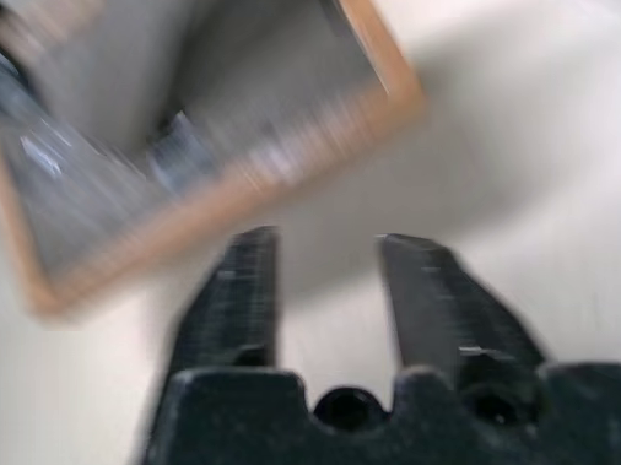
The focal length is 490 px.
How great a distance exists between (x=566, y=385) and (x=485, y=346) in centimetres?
1.1

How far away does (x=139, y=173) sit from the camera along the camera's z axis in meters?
0.171

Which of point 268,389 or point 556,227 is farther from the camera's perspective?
point 556,227

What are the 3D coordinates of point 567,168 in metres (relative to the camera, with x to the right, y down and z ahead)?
(0.108, -0.027, 0.206)

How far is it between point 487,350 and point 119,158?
0.149 m

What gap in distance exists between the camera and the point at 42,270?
173 millimetres

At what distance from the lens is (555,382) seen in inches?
2.44

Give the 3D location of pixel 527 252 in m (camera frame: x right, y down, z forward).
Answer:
(0.086, 0.008, 0.194)

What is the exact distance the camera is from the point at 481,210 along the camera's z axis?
20.6 cm

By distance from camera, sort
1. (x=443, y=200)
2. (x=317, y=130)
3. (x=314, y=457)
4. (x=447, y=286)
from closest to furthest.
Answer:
(x=314, y=457), (x=447, y=286), (x=317, y=130), (x=443, y=200)

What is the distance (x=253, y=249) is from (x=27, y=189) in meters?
0.139

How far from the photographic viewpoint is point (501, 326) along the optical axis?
2.84 inches

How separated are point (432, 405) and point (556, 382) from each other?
0.66 inches

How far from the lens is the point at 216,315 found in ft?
0.233

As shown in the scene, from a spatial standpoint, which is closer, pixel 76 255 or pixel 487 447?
pixel 487 447

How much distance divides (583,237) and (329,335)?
0.351 ft

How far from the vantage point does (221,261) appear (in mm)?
84

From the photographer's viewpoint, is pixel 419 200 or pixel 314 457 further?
pixel 419 200

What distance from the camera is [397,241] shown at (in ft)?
0.340

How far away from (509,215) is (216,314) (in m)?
0.164

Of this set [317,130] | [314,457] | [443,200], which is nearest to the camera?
[314,457]

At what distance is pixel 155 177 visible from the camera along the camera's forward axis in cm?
16.9

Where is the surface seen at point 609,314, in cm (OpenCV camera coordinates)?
(10.7, 2.9, 17.4)
